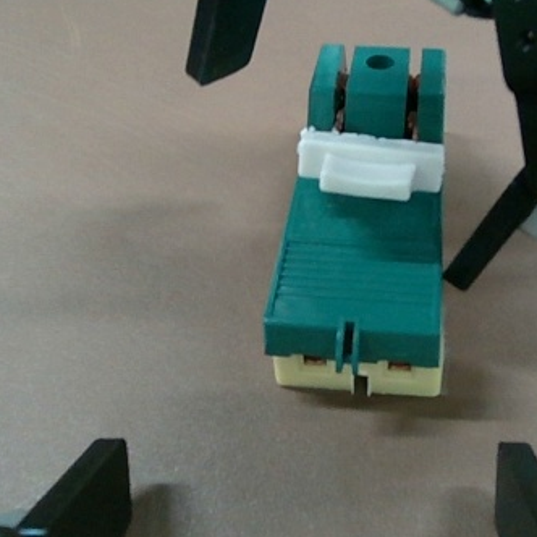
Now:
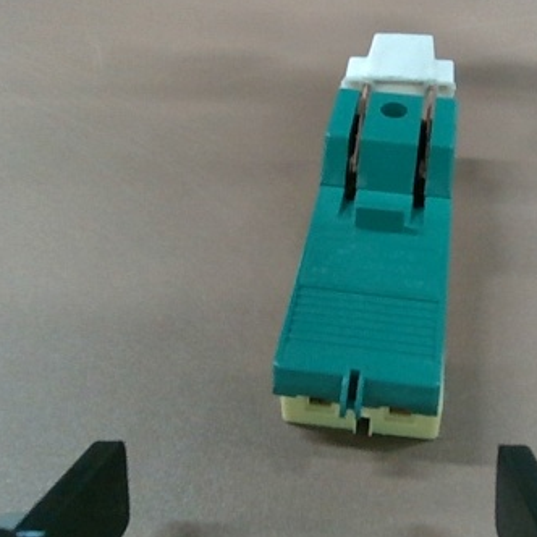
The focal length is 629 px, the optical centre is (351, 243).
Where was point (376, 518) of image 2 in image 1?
[378, 478]
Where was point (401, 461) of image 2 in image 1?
[403, 420]
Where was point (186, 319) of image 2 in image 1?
[173, 288]
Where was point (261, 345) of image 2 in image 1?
[251, 310]
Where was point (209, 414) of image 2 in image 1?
[199, 382]
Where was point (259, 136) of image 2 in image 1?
[243, 107]
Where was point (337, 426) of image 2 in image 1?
[334, 387]
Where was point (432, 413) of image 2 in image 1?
[433, 364]
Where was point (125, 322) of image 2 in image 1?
[109, 294]
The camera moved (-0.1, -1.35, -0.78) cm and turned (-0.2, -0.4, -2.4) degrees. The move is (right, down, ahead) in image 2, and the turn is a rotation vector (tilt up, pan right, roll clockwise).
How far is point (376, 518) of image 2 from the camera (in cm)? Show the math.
Match in image 1: (378, 478)
Lens distortion: small
With the camera's turn undone = (378, 478) rotated by (0.2, 0.4, 2.4) degrees = (373, 477)
Parallax in y = 477 - 518 = -41 px
Pixels from centre = 477 - 243 = 234 px
Depth = (focal length * move down - pixels from centre * move ahead) / parallax = (629 * (-1.35) - 234 * (-0.78)) / (-41) = (-849.15 - (-182.52)) / (-41) = -666.63 / (-41) = 16.3 cm
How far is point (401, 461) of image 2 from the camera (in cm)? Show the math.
Match in image 1: (403, 420)
Lens distortion: small
With the camera's turn undone = (403, 420) rotated by (0.2, 0.4, 2.4) degrees = (400, 420)
Parallax in y = 420 - 461 = -41 px
Pixels from centre = 420 - 243 = 177 px
Depth = (focal length * move down - pixels from centre * move ahead) / parallax = (629 * (-1.35) - 177 * (-0.78)) / (-41) = (-849.15 - (-138.06)) / (-41) = -711.09 / (-41) = 17.3 cm
